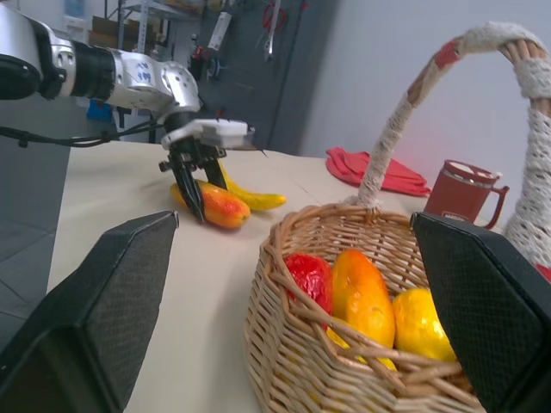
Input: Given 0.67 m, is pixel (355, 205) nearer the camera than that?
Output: Yep
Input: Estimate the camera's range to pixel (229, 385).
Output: 0.231 m.
